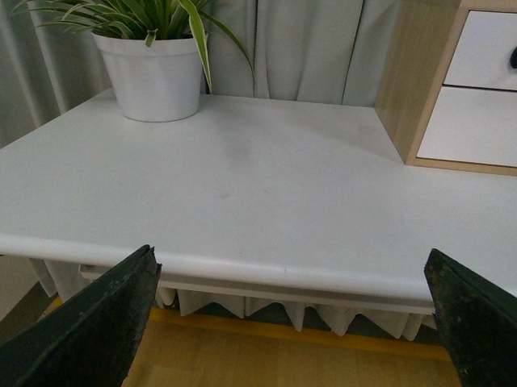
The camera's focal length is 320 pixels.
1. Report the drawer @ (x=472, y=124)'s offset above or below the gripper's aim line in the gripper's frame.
It's 0.060 metres down in the gripper's frame.
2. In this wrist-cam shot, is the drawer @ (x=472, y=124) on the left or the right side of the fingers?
Hmm, right.
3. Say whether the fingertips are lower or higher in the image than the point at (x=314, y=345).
In the image, the fingertips appear higher than the point at (x=314, y=345).
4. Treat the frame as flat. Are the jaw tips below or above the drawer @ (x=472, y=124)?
The jaw tips appear below the drawer @ (x=472, y=124) in the frame.
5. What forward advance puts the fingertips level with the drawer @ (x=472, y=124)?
Approx. 0.335 metres.
